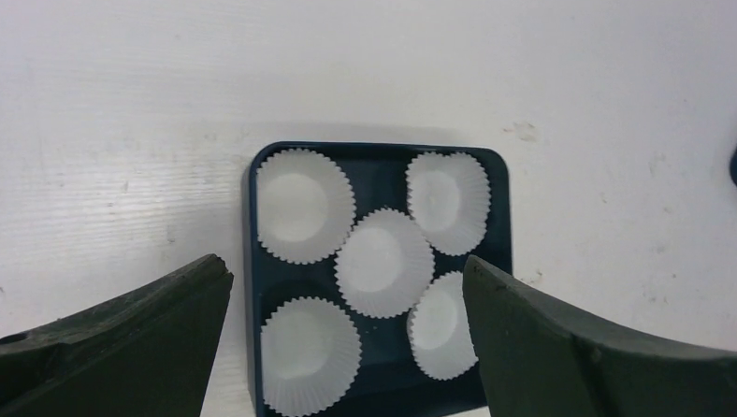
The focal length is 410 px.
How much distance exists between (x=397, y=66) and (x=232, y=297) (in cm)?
21.9

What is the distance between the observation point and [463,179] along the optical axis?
33.6cm

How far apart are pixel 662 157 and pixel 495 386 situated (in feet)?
1.488

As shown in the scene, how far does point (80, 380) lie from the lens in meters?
0.068

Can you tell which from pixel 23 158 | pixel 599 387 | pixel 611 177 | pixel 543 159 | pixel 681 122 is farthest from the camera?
pixel 681 122

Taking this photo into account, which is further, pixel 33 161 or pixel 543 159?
pixel 543 159

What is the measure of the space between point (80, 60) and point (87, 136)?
0.158ft

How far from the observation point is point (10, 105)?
0.233m

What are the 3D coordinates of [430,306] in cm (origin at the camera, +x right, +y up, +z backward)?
(4.7, -7.5, -31.1)

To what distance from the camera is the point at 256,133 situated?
11.28 inches

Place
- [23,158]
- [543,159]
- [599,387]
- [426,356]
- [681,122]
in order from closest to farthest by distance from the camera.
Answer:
[599,387]
[23,158]
[426,356]
[543,159]
[681,122]

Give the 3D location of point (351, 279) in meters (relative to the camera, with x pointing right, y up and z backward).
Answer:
(-0.013, -0.054, -0.306)

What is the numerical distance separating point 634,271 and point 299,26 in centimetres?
40.7

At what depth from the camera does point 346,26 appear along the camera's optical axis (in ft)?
1.033

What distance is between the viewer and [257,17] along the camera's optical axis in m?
0.289

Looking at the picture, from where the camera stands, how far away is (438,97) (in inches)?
13.54

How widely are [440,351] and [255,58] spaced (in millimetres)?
257

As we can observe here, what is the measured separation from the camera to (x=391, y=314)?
11.56 inches

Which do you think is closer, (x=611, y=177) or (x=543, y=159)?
(x=543, y=159)

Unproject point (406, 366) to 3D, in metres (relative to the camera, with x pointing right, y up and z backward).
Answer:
(0.030, -0.126, -0.322)

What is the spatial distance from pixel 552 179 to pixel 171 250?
13.17 inches

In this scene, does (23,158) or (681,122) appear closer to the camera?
(23,158)

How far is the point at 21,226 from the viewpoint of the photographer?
0.232m
